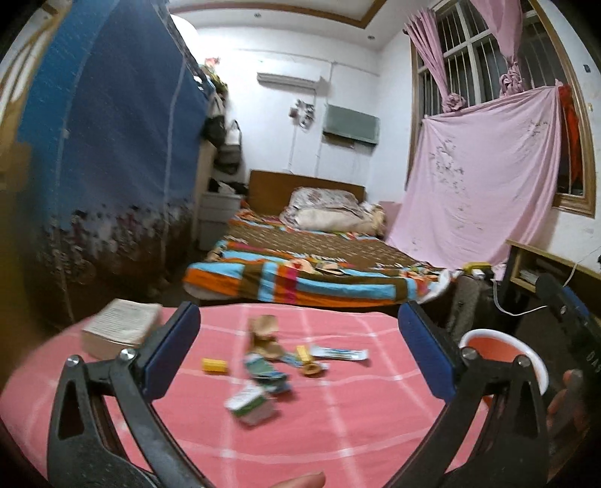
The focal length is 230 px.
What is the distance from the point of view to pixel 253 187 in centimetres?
261.0

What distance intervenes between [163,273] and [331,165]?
7.418 ft

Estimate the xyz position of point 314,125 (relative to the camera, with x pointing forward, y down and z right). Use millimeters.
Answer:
(2624, -1424, 222)

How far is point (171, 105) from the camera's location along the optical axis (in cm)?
102.6

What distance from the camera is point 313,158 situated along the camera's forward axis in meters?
2.713

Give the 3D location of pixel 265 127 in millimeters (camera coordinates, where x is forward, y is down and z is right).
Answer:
(2563, -1360, -376)

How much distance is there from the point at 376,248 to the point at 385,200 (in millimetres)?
922

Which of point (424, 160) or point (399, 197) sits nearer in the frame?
point (424, 160)

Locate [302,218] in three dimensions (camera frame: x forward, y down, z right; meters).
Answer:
(2.194, -0.204, 0.063)

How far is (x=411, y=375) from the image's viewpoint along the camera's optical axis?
24.6 centimetres

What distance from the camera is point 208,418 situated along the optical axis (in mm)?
159

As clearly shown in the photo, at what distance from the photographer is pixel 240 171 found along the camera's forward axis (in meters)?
2.635

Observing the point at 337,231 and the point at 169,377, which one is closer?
the point at 169,377

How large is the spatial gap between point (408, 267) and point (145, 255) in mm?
1476

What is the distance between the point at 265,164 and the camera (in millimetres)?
2660

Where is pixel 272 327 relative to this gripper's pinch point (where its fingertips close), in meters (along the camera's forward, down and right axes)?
(0.158, 0.080, -0.031)

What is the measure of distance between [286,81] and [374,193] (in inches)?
70.81

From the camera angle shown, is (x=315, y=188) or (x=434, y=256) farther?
(x=315, y=188)

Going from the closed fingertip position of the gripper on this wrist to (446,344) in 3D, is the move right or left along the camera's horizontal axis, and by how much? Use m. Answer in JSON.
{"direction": "right", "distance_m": 0.057}

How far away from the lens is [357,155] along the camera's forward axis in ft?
9.076

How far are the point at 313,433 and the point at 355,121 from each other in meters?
3.049

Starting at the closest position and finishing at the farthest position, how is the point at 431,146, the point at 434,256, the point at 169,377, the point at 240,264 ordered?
the point at 169,377 < the point at 240,264 < the point at 434,256 < the point at 431,146

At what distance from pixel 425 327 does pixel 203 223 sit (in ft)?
7.783

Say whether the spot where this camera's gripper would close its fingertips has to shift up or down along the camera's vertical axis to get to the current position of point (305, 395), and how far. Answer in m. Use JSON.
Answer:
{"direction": "down", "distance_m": 0.139}

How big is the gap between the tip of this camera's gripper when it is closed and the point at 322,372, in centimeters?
18.7

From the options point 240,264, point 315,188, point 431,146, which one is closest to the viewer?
point 240,264

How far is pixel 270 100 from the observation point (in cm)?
248.7
